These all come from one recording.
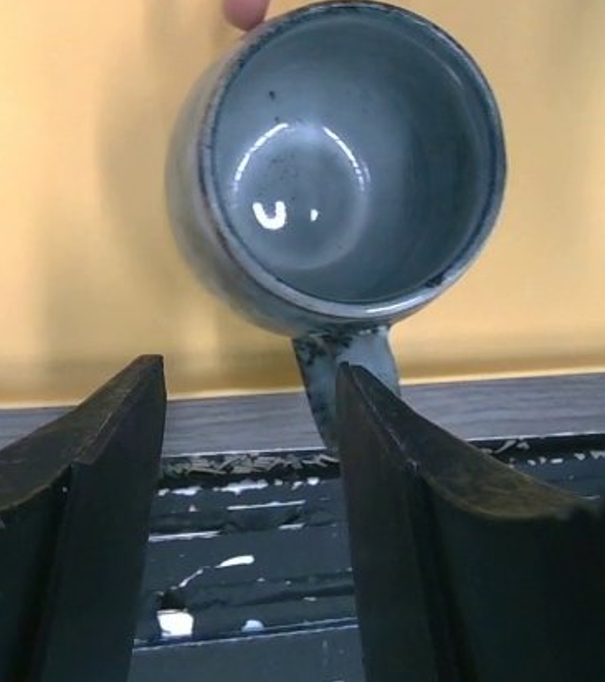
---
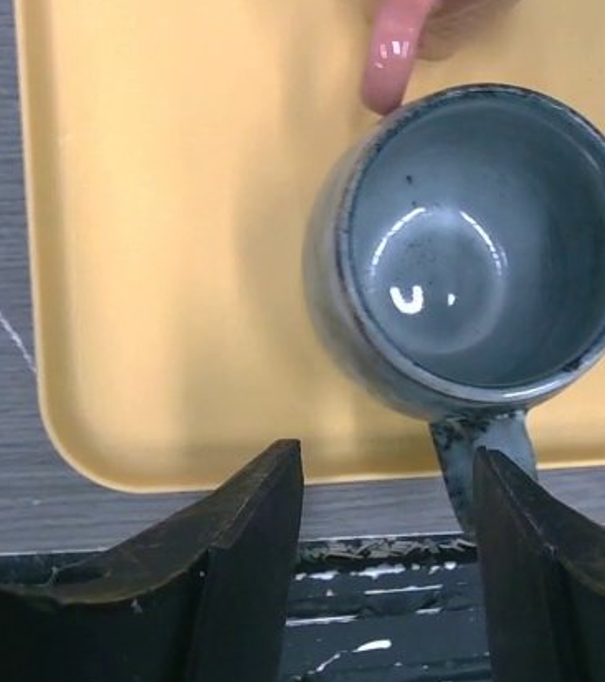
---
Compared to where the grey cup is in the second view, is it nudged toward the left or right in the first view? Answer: left
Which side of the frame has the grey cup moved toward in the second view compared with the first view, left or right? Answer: right
